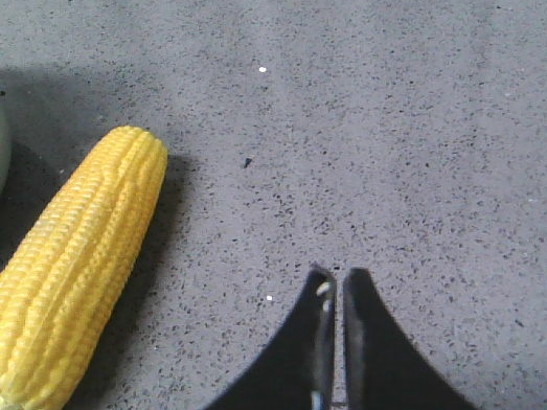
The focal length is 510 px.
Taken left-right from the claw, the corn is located 4.7 inches to the left.
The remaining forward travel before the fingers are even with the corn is 3.8 inches.
